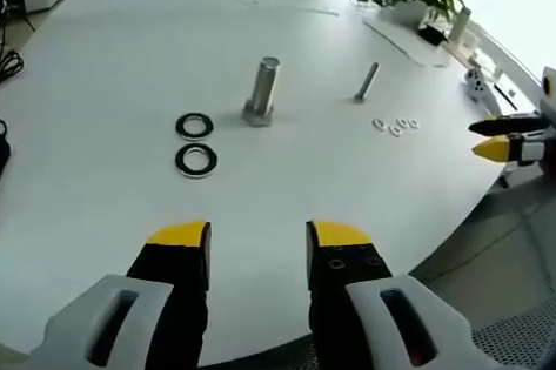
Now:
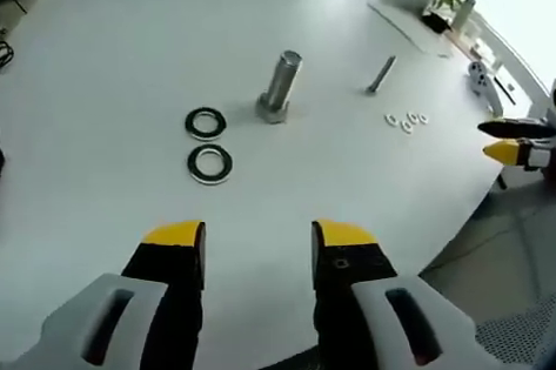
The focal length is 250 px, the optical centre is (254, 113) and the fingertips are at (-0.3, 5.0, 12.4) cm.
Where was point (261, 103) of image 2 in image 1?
[247, 109]
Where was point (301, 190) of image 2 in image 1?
[286, 188]
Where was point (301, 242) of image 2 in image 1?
[296, 243]
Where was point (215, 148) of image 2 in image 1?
[201, 147]
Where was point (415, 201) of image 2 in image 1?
[406, 201]
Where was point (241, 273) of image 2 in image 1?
[240, 271]
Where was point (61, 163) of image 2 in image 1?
[62, 160]
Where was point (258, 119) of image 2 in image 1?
[242, 122]
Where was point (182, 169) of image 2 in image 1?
[170, 165]
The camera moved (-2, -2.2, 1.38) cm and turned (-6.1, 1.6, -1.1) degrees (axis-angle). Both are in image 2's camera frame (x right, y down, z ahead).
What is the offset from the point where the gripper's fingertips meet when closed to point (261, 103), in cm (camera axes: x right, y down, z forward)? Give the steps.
Same point in image 1: (247, 109)
Lens distortion: small
Without the rotation = (247, 109) rotated by (6.1, -1.6, 1.1) degrees = (240, 82)
Shift in x = 240 − 261 = -21 px
Pixels from centre = 240 − 254 = -14 px
Depth = (focal length × move right − pixels from centre × move ahead) / shift = (250 × (-2) − (-14) × 1.38) / (-21) = (-500 − (-19.32)) / (-21) = -480.68 / (-21) = 22.9 cm
Right of the camera = (x − centre x) × depth / focal length = (261 − 254) × 22.9 / 250 = 0.6 cm
Down from the camera = (y − centre y) × depth / focal length = (103 − 113) × 22.9 / 250 = -0.9 cm
From the fingertips = (right, down, depth) − fingertips = (0.6, -0.9, 22.9) − (-0.3, 5.0, 12.4) = (0.9, -5.9, 10.5) cm
Between the fingers? no
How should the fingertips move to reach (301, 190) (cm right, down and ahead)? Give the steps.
Same point in image 1: (286, 188)
Lens distortion: small
Without the rotation = (286, 188) rotated by (6.1, -1.6, 1.1) degrees = (277, 160)
Shift in y = 160 − 190 = -30 px
Pixels from centre = 160 − 113 = 47 px
Depth = (focal length × move down − pixels from centre × move ahead) / shift = (250 × (-2.2) − 47 × 1.38) / (-30) = (-550 − 64.86) / (-30) = -614.86 / (-30) = 20.5 cm
Right of the camera ≈ 4.0 cm
Down from the camera ≈ 6.7 cm
From the fingertips = (right, down, depth) − fingertips = (4.0, 6.7, 20.5) − (-0.3, 5.0, 12.4) = (4.3, 1.7, 8.1) cm
Between the fingers? no
